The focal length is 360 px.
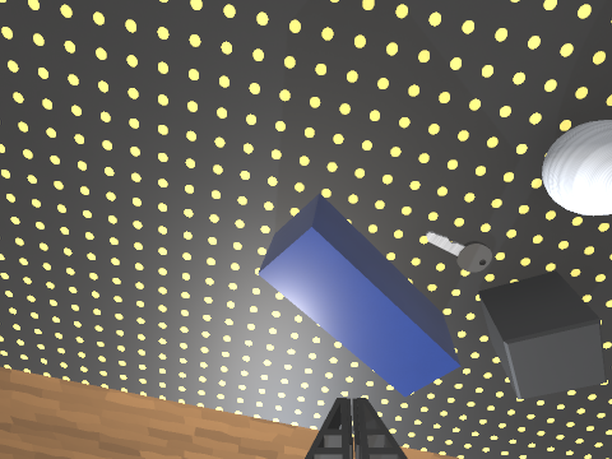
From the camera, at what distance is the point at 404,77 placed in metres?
0.172

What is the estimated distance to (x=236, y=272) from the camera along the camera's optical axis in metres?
0.234

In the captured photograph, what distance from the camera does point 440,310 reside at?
22.9 centimetres

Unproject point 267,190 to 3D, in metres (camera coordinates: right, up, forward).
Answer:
(-0.021, 0.022, 0.207)

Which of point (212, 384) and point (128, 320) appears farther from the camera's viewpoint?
point (212, 384)

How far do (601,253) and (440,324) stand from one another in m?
0.099

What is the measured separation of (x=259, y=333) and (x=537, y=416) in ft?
0.704

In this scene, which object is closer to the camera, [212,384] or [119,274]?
[119,274]

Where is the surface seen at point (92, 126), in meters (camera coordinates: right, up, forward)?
(-0.114, 0.055, 0.202)

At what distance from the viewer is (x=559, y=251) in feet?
0.662

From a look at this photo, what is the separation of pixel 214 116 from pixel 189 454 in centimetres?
187.3

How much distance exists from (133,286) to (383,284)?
6.59 inches

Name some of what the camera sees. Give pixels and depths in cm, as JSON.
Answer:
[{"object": "block", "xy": [358, 297], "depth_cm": 17.9}, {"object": "key", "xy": [464, 251], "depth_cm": 20.6}, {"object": "cube", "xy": [545, 335], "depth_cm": 17.5}, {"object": "ball", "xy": [601, 167], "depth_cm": 14.2}]

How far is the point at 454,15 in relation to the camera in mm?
159

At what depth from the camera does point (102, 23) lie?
0.586ft

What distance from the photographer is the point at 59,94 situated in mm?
197

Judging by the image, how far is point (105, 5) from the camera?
0.575 ft
